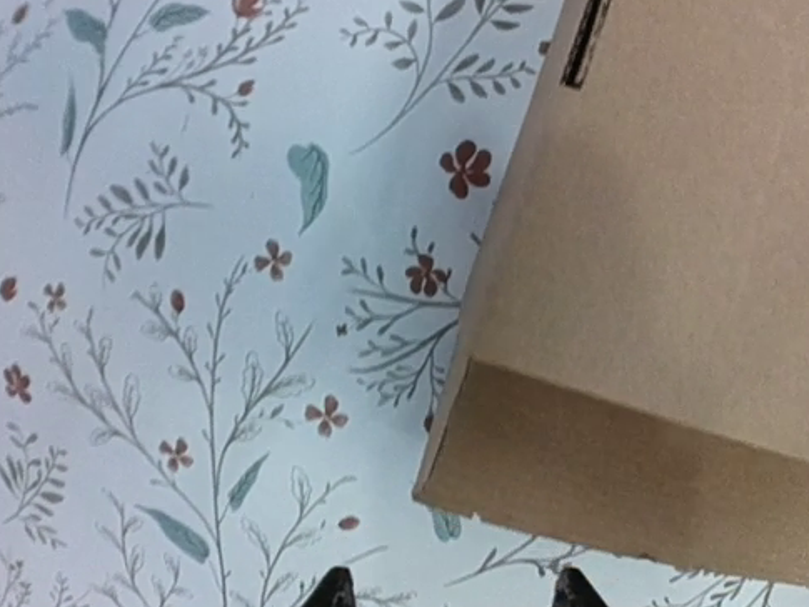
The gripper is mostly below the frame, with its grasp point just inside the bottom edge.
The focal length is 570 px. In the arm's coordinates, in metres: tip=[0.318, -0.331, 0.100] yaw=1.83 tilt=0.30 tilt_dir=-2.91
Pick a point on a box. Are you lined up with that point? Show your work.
Box: pixel (723, 369)
Where the gripper would land: (454, 447)
Offset right in the image ≈ 0.062 m
Offset up in the image ≈ 0.033 m
Image right, in the arm's axes = (cos(yaw), sin(yaw)) = (cos(1.83), sin(1.83)) = (-0.256, 0.967)
Image up, in the arm's axes = (-sin(yaw), cos(yaw)) = (-0.967, -0.256)
Move = offset right * image right + offset up * image up = 0.062 * (-0.256, 0.967) + 0.033 * (-0.967, -0.256) = (-0.048, 0.052) m
Goal = tip + move = (0.318, -0.331) + (-0.048, 0.052) = (0.270, -0.279) m
Length of the move = sqrt((-0.048)^2 + 0.052^2) = 0.071 m
Lined up (within 0.02 m)? 0.071 >= 0.02, so no
